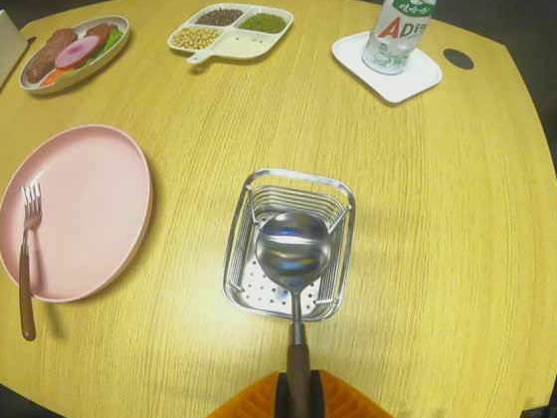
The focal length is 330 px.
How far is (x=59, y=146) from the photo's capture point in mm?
327

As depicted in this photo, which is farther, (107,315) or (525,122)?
(525,122)

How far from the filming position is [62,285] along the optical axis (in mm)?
270

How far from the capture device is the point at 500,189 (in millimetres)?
316

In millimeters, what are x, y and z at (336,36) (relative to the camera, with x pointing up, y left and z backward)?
(301, -80, -421)

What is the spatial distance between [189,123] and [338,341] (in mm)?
308

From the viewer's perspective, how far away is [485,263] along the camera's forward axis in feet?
0.93

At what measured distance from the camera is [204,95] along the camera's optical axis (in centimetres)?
37.6

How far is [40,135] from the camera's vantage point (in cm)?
36.0

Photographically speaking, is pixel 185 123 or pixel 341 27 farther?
pixel 341 27

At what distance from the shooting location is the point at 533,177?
1.065 ft

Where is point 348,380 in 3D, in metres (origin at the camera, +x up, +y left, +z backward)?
(-0.171, -0.060, -0.244)

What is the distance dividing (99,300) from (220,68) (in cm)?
35.1

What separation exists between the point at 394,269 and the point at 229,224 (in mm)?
163

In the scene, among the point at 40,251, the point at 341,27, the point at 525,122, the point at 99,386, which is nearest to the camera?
the point at 99,386

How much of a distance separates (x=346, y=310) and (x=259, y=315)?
78mm

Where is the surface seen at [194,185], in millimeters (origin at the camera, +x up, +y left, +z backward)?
(29, 86, -326)

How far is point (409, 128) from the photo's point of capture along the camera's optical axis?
1.133ft

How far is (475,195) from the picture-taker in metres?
0.31

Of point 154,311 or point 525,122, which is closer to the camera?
point 154,311

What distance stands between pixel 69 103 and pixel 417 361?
56.8 centimetres

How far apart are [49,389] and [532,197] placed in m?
0.62

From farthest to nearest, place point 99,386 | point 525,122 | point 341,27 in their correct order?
point 341,27
point 525,122
point 99,386
